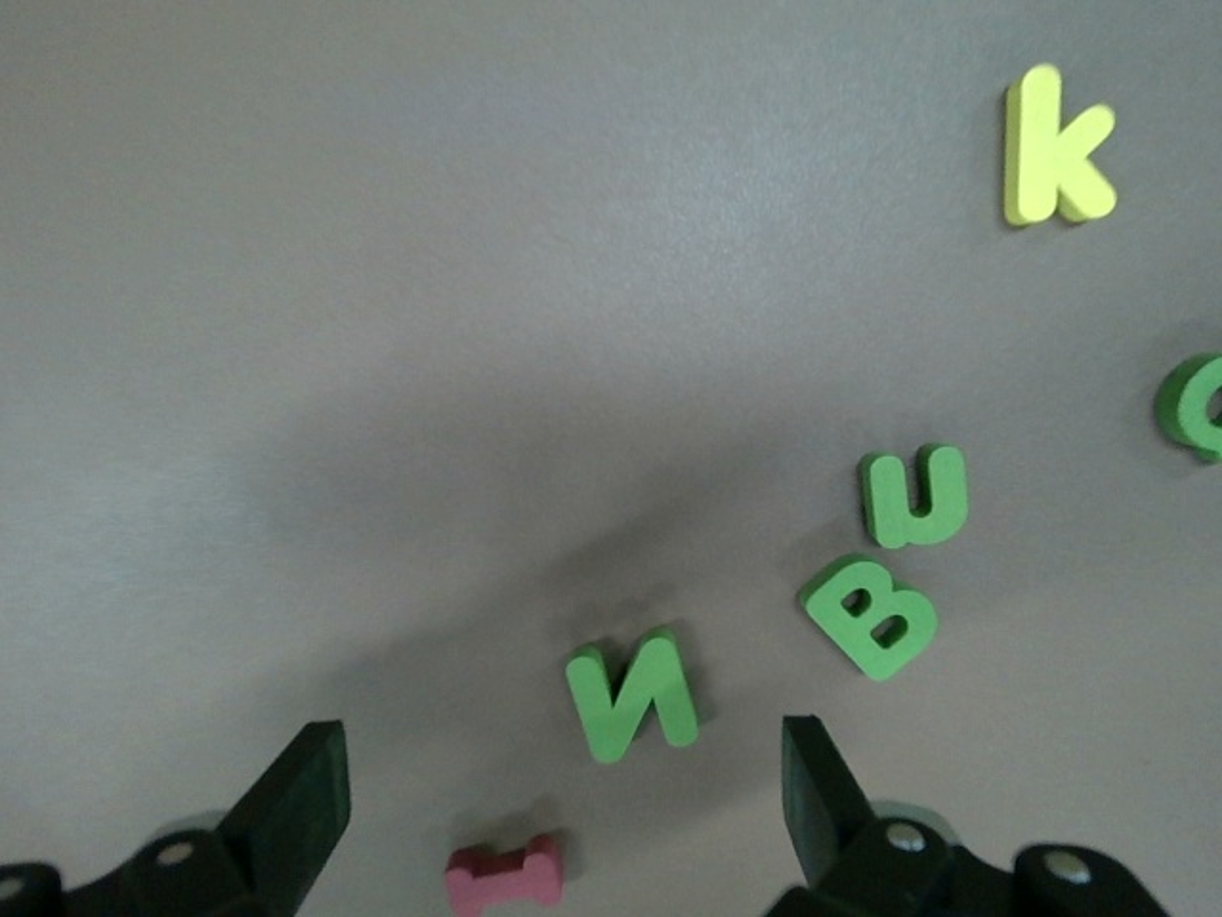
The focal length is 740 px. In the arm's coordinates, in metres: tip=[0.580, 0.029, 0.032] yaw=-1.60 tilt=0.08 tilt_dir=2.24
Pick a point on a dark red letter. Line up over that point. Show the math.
Dark red letter: at (506, 872)
Spot straight below the gripper: (578, 671)
Error right in the image: about -0.021 m
Error up in the image: about -0.060 m
Image right, in the arm's axes = (cos(yaw), sin(yaw)) = (cos(-1.60), sin(-1.60)) = (-0.029, -1.000)
Image up, in the arm's axes = (-sin(yaw), cos(yaw)) = (1.000, -0.029)
Move = error right * image right + error up * image up = -0.021 * (-0.029, -1.000) + (-0.060) * (1.000, -0.029) = (-0.059, 0.023) m
Target = tip + move = (0.580, 0.029) + (-0.059, 0.023) = (0.521, 0.052) m
Distance to move = sqrt((-0.059)^2 + 0.023^2) = 0.063 m
Lined up to begin with (within 0.02 m)? 0.063 >= 0.02, so no
